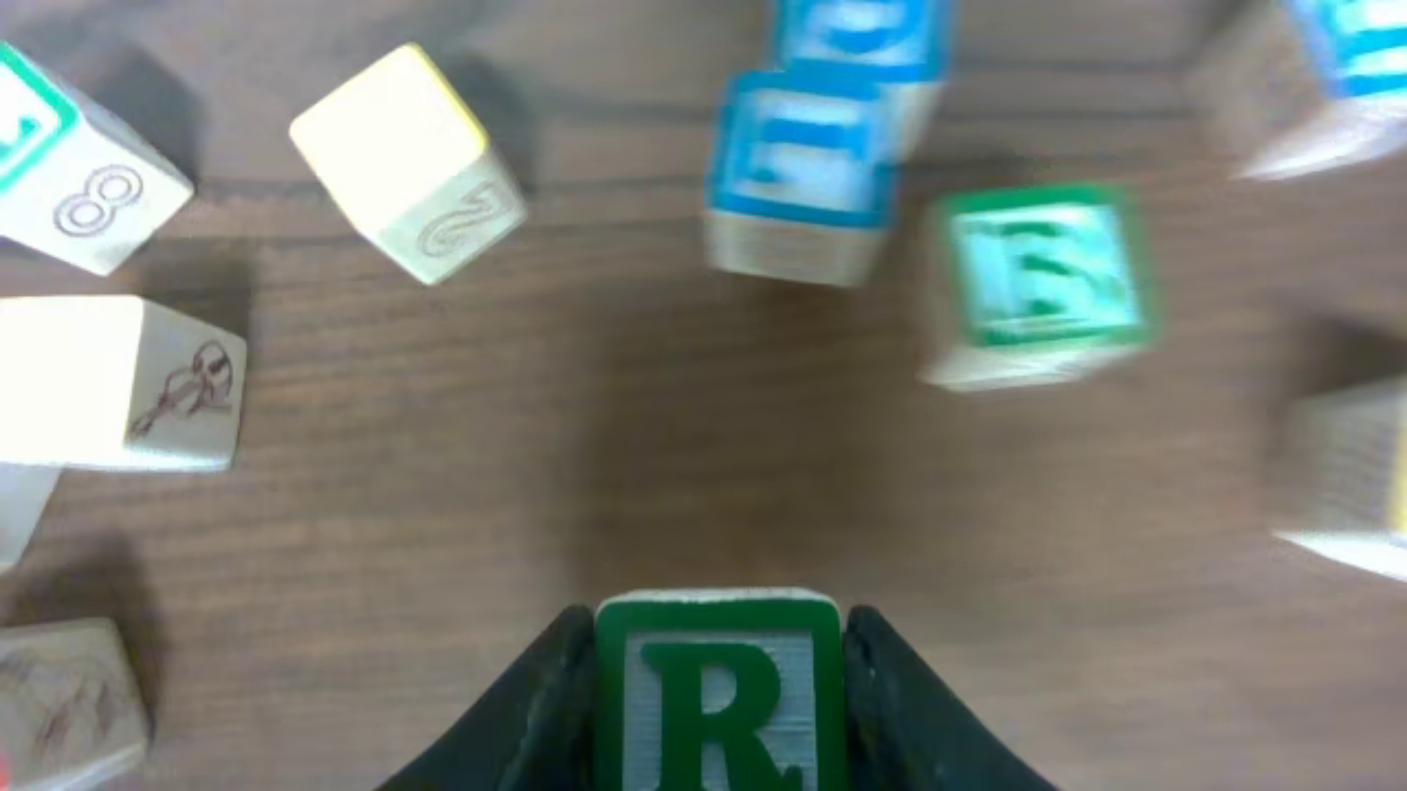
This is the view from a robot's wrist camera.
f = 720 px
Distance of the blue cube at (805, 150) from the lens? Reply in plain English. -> Estimated at 0.131 m.
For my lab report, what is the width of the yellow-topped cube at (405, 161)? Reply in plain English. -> I'd say 0.031 m.
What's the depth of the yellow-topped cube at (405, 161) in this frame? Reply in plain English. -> Estimated at 0.135 m.
